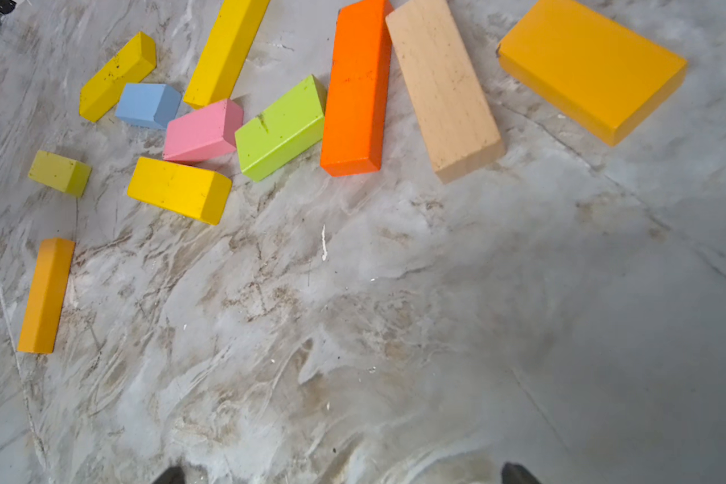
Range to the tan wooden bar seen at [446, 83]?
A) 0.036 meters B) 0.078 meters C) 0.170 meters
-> C) 0.170 meters
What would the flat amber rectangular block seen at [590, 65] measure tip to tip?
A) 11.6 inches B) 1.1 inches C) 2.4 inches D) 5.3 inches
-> C) 2.4 inches
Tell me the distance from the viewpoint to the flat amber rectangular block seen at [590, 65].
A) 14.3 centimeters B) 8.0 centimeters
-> A) 14.3 centimeters
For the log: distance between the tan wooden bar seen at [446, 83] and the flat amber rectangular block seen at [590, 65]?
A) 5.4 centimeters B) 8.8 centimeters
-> A) 5.4 centimeters
